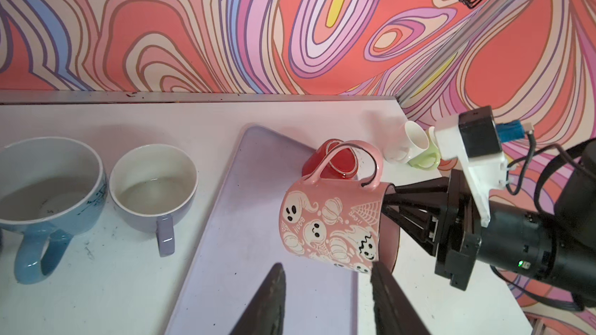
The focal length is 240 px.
> Which side of the pink mug at column 325, row 223, right or left from the camera's view, can a gripper come in from sideways with no risk of bumping the blue mug at column 45, row 182?
Options: left | right
right
> A person stands in front of the camera, facing it. Which of their hands, right or left, is farther from the blue mug at column 45, row 182?
Options: right | left
left
